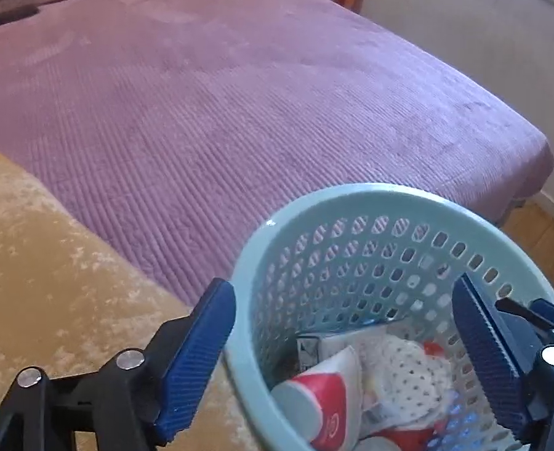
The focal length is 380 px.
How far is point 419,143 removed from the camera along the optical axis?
0.694m

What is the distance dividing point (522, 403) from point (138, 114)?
2.190 feet

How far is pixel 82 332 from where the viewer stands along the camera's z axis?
0.545ft

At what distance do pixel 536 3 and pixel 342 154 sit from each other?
1.394 meters

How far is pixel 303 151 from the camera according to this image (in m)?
0.614

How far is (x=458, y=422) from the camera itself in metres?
0.317

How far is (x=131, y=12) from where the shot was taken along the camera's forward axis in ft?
3.181

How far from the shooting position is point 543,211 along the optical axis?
1.495 meters

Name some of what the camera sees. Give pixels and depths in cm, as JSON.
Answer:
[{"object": "tan bear blanket", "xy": [38, 272], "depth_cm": 18.0}, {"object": "light teal perforated basket", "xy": [358, 198], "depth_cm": 30.6}, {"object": "red-and-white paper cup", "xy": [330, 401], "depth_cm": 25.8}, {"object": "white dotted wrapper", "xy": [410, 364], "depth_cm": 30.9}, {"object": "purple bed", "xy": [198, 74], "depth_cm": 74.3}]

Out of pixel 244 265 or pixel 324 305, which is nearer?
pixel 244 265

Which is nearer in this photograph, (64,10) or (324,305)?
(324,305)

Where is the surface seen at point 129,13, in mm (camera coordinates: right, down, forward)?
(-476, -612, 958)

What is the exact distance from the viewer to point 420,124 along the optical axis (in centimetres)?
75.3

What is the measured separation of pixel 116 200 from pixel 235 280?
32.3 centimetres

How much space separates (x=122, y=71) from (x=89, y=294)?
0.682 meters

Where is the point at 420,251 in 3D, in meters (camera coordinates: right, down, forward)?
(0.137, 0.027, 0.346)

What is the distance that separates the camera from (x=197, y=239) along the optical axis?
1.516 feet
